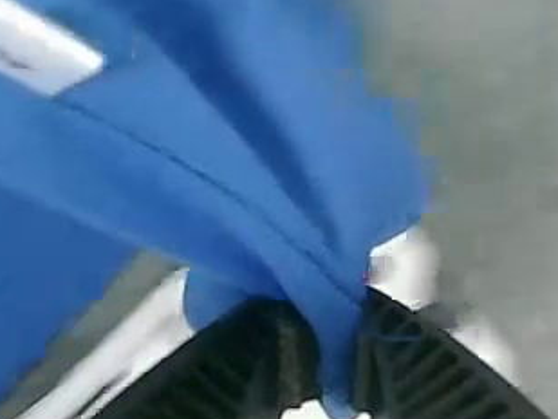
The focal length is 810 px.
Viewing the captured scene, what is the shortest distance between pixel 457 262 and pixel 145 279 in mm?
102

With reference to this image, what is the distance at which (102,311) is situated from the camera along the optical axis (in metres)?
0.230

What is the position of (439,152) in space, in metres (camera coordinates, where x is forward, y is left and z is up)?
(0.253, -0.051, 0.018)

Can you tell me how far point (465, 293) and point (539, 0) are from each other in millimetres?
100

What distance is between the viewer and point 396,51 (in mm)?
238

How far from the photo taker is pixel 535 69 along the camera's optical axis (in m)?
0.256

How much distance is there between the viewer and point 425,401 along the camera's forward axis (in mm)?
104

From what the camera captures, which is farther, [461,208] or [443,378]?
[461,208]

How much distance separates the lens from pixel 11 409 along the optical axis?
0.753ft

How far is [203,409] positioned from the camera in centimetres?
10.3

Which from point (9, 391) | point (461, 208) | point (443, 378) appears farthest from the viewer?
point (461, 208)

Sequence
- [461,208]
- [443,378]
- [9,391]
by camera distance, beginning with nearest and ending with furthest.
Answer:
[443,378] < [9,391] < [461,208]

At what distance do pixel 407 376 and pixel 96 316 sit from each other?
0.448 ft

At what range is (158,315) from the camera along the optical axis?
8.93 inches

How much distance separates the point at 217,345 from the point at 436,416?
32mm

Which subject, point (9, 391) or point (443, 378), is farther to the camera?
point (9, 391)

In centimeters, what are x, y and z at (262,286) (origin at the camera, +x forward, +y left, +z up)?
(14.0, 0.3, -1.3)

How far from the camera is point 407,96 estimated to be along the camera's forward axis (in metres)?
0.244

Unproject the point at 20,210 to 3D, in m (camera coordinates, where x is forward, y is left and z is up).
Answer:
(0.196, 0.058, 0.000)

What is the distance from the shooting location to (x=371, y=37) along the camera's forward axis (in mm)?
234

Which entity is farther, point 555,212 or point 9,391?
point 555,212
